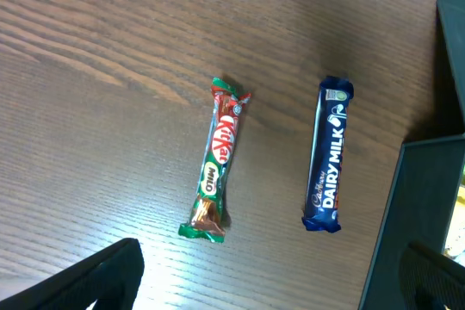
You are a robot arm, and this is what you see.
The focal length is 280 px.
left or right of the gripper, the blue packet seen at (336, 95)?
Answer:
right
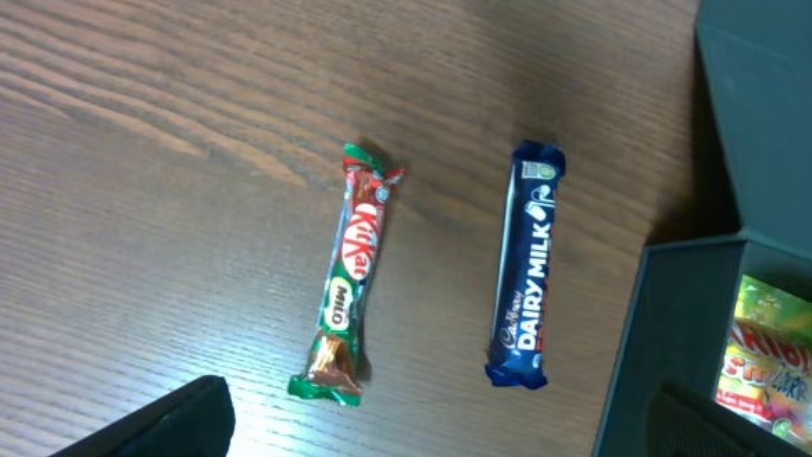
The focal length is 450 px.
left or right of the gripper, the blue packet seen at (512, 367)?
Answer:
right
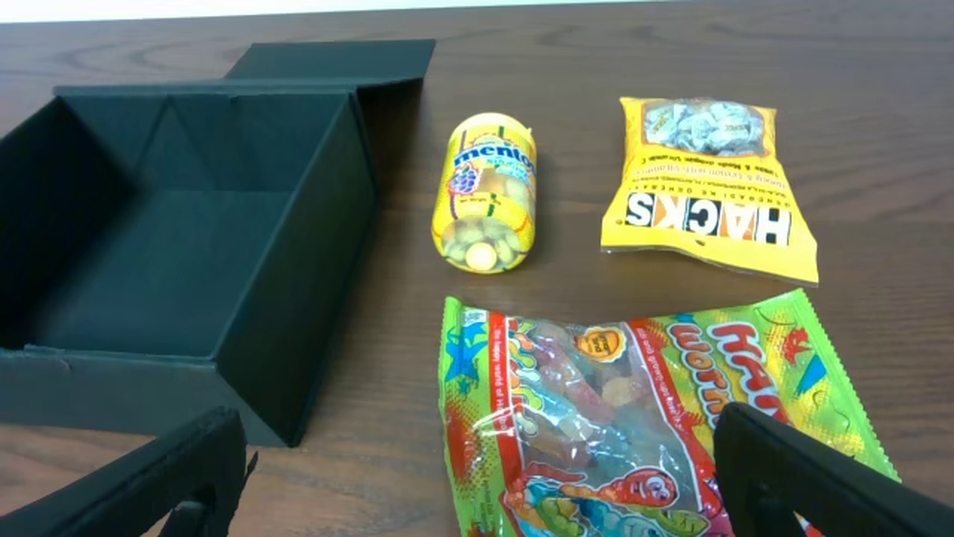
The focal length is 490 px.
left or right of the gripper, the yellow packet seen at (704, 202)?
Answer:
right
